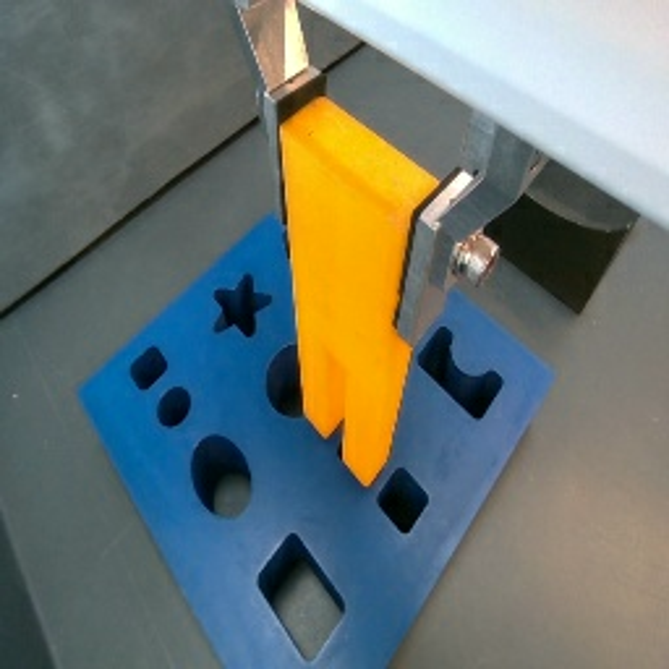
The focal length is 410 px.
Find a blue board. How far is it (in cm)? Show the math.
Position in the image: (202, 395)
Endpoints: (123, 350), (456, 546)
Size in the image = √((456 − 123)² + (546 − 350)²) = 386 px
Real size ≈ 23.7 cm
Distance = focal length × real size / size in the image = 410 × 23.7 / 386 = 25.2 cm
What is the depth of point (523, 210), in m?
0.333
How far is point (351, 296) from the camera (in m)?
0.149
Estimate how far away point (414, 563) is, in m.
0.218
